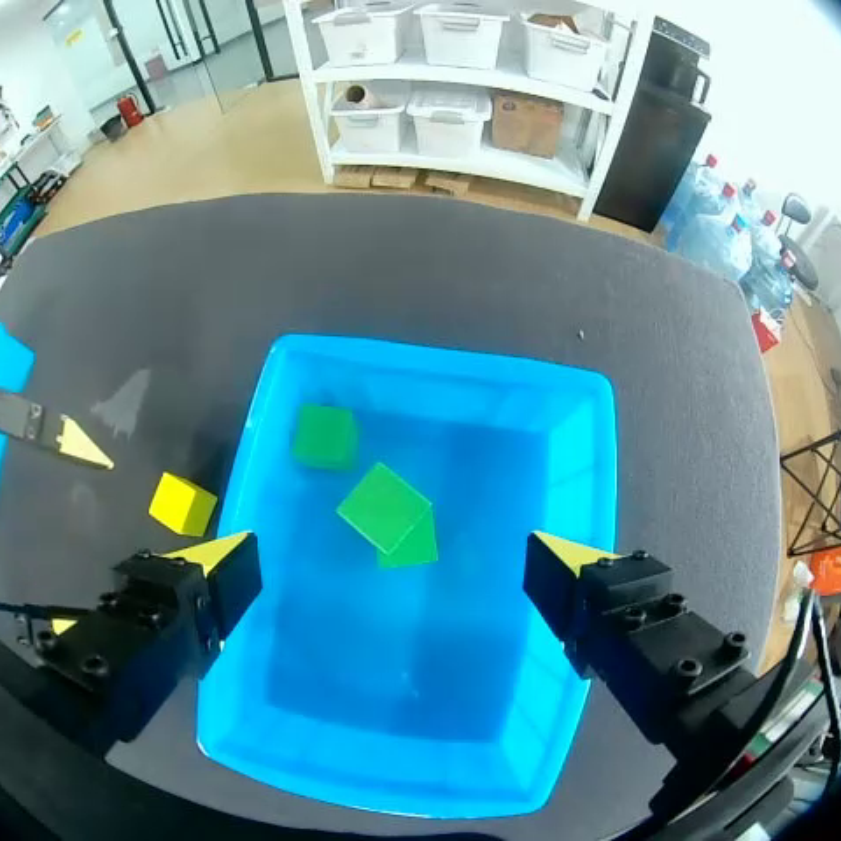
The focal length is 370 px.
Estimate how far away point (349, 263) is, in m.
0.283
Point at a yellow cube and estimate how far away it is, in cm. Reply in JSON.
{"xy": [181, 503], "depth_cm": 18.9}
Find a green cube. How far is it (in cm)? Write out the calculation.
Location: (326, 442)
Opposite edges: (322, 469), (329, 408)
Span in the image = √((329 - 322)² + (469 - 408)²) = 61 px
Actual span ≈ 3.5 cm
Distance = focal length × actual span / span in the image = 370 × 3.5 / 61 = 21.2 cm
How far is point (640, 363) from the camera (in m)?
0.238
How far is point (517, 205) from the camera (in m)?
1.272
